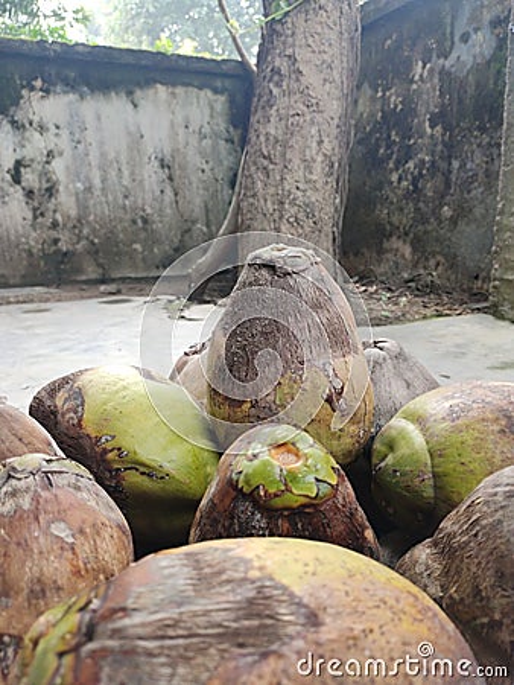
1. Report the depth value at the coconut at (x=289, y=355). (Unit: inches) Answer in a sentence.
The coconut at (x=289, y=355) lies at roughly 42.4 in from the camera.
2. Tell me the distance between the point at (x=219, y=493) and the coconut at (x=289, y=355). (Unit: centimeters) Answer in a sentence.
The actual distance between the point at (x=219, y=493) and the coconut at (x=289, y=355) is close to 19.7 cm.
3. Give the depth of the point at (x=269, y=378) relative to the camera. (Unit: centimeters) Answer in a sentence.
The distance from the camera to the point at (x=269, y=378) is 107.6 cm.
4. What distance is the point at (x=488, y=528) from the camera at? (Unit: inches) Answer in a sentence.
The range from the camera to the point at (x=488, y=528) is 34.1 in.
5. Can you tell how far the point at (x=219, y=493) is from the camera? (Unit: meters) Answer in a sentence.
The range from the camera to the point at (x=219, y=493) is 0.934 m.
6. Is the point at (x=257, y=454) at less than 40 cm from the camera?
No
